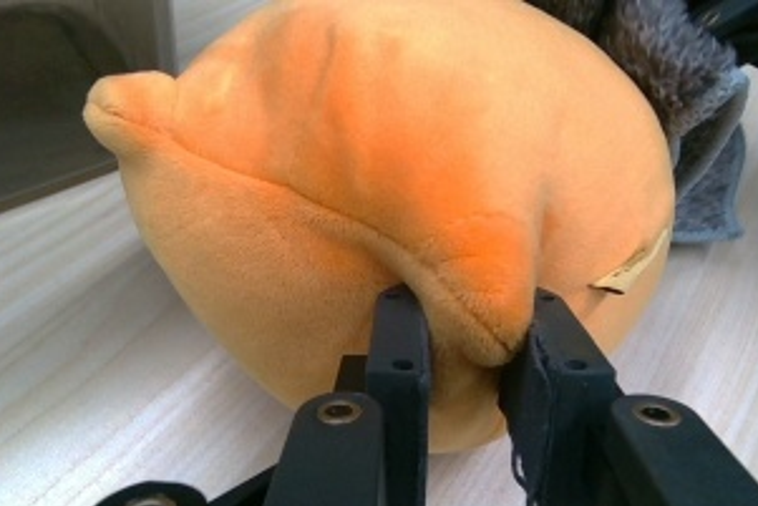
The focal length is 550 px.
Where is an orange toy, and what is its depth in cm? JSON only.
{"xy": [389, 164], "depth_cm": 11.5}
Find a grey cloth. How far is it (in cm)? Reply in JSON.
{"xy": [693, 86], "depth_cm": 16.3}
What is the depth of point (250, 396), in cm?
16.8
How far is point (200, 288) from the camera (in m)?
0.120
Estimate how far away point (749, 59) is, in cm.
16.8
